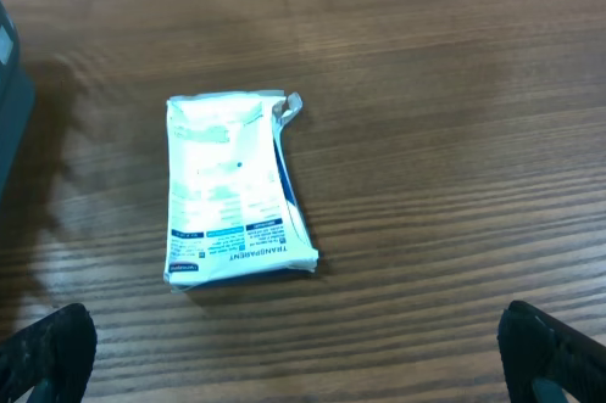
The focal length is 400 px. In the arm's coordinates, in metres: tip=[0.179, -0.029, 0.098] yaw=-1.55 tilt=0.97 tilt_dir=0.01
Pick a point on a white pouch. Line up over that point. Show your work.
White pouch: pixel (238, 236)
Spot straight below the gripper: (294, 368)
Offset right in the picture: about -0.030 m
Offset up in the picture: about 0.061 m
Picture right, in the arm's axes = (cos(yaw), sin(yaw)) = (cos(-1.55), sin(-1.55)) = (0.021, -1.000)
Picture up, in the arm's axes = (-sin(yaw), cos(yaw)) = (1.000, 0.021)
Move = offset right * picture right + offset up * picture up = -0.030 * (0.021, -1.000) + 0.061 * (1.000, 0.021) = (0.060, 0.031) m
New position = tip + move = (0.179, -0.029) + (0.060, 0.031) = (0.239, 0.002) m
Length of the move = sqrt(0.060^2 + 0.031^2) = 0.068 m
Lined up to begin with (within 0.02 m)? 0.068 >= 0.02, so no
